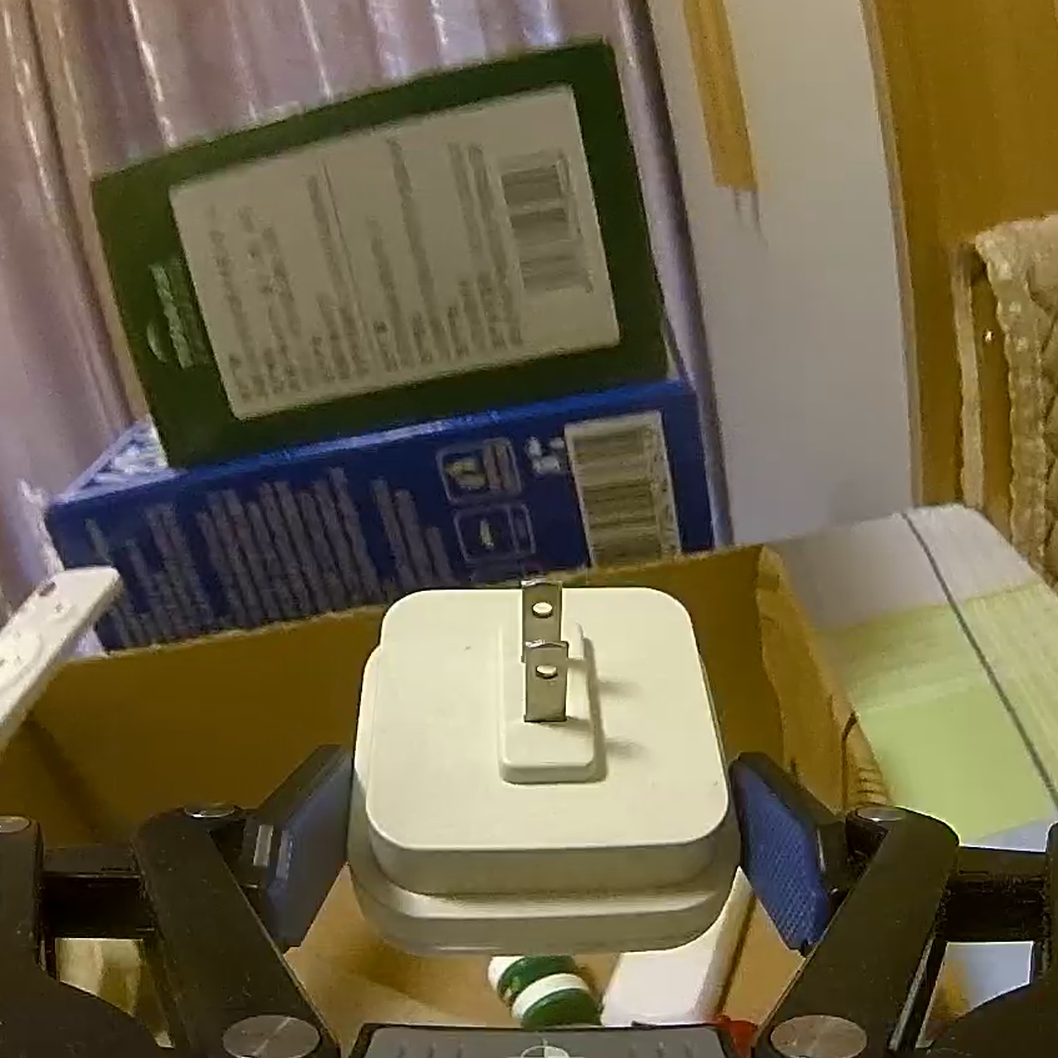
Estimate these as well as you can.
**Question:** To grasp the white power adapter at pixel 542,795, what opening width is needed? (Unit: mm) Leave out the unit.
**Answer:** 51

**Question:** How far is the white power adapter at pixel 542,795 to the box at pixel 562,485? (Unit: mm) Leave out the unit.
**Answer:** 241

